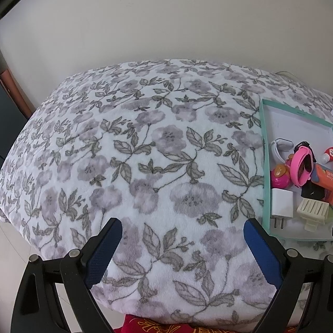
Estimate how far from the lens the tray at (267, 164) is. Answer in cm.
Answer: 22.5cm.
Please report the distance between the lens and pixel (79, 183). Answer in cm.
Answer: 29.2cm.
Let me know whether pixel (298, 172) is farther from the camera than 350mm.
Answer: No.
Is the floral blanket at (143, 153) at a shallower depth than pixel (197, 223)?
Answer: No.
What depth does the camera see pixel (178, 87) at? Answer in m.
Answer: 0.398m.
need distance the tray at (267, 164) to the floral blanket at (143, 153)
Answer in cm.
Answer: 22.1cm.
